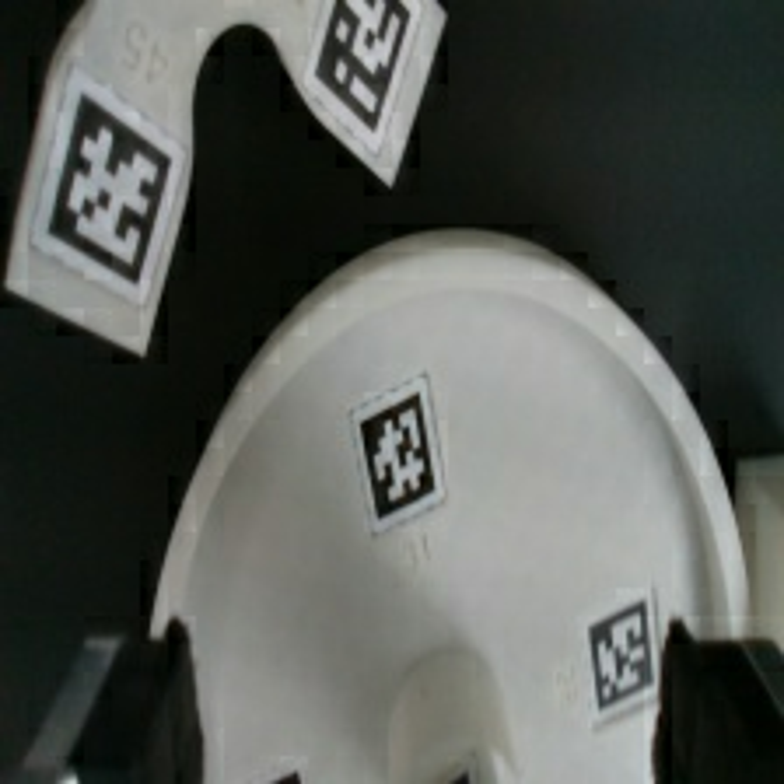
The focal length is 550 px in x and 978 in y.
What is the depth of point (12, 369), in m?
0.169
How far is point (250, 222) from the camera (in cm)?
16.5
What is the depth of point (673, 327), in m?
0.178
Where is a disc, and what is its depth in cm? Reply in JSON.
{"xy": [421, 386], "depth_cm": 17.3}
